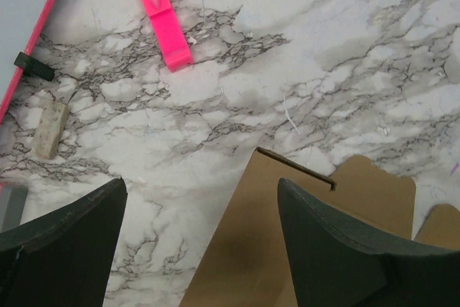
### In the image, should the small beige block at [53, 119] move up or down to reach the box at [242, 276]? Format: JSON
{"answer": "down"}

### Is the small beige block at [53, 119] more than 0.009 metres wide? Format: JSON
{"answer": true}

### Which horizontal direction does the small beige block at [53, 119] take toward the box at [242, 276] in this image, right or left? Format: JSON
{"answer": "right"}

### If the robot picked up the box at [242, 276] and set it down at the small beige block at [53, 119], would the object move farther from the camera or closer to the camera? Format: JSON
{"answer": "farther"}

